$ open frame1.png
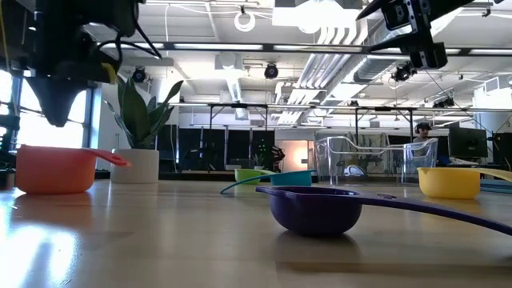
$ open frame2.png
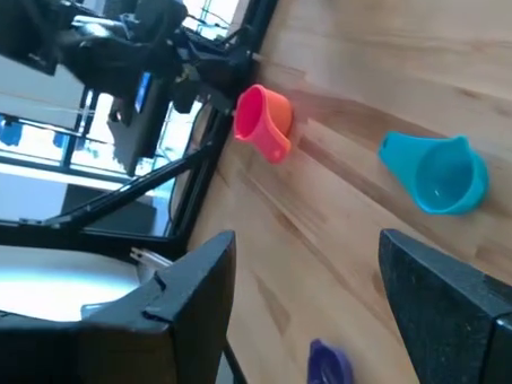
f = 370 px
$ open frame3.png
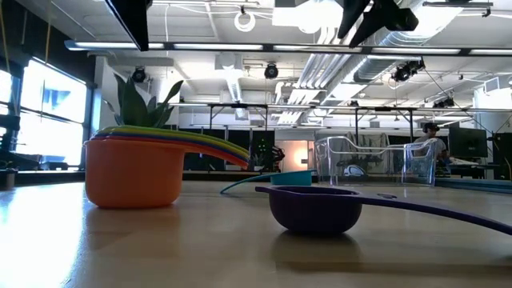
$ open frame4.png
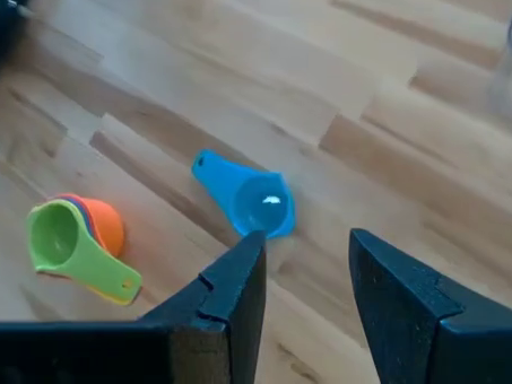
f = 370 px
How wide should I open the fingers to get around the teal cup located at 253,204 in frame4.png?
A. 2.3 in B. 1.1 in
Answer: A
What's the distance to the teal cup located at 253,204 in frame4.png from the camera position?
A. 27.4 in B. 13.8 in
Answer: B
